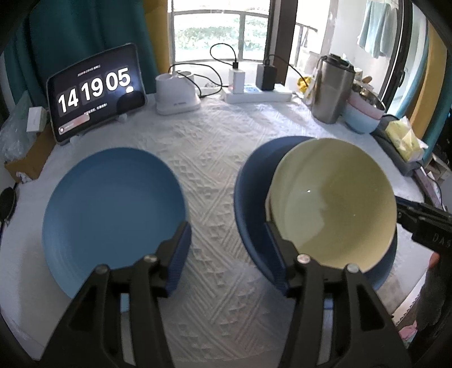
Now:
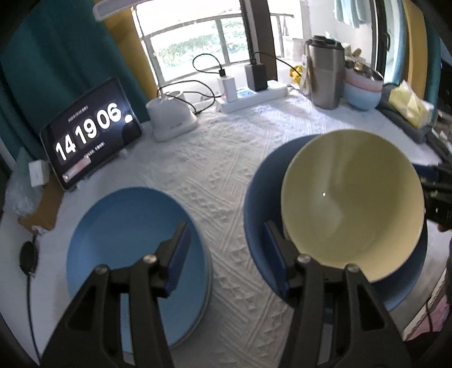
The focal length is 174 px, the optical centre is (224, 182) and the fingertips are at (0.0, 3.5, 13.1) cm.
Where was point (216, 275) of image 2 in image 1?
[191, 246]
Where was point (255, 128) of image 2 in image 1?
[253, 123]
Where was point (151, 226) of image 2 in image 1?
[138, 189]
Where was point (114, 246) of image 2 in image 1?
[97, 203]
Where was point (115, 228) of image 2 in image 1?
[102, 184]
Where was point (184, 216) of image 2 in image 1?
[174, 184]
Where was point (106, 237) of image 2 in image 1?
[90, 192]
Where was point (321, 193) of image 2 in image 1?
[306, 190]
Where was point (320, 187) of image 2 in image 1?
[306, 185]
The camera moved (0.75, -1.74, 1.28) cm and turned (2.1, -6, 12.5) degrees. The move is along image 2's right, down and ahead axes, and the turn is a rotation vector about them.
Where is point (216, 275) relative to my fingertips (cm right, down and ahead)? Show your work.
Same point in image 1: (191, 246)
Lens distortion: too large to triangulate
Depth by eye: about 16.0 cm
Right of the camera: about -0.8 cm
Down from the camera: about 9.5 cm
From the fingertips = (right, down, depth) - fingertips = (-0.8, 9.5, 16.0) - (0.0, 3.5, 13.1) = (-0.8, 6.0, 2.9) cm
Would the fingertips close on that exact spot? no
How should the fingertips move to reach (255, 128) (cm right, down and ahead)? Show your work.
Same point in image 1: (253, 123)
Lens distortion: small
Corrected for the turn = (253, 123) rotated by (-2.1, 6, -12.5) degrees = (258, 122)
Shift in y = 122 - 128 = -6 px, too small to triangulate
Depth by eye: about 31.2 cm
Right of the camera: about 5.8 cm
Down from the camera: about -10.2 cm
From the fingertips = (right, down, depth) - fingertips = (5.8, -10.2, 31.2) - (0.0, 3.5, 13.1) = (5.8, -13.7, 18.1) cm
Would the fingertips close on that exact spot? no
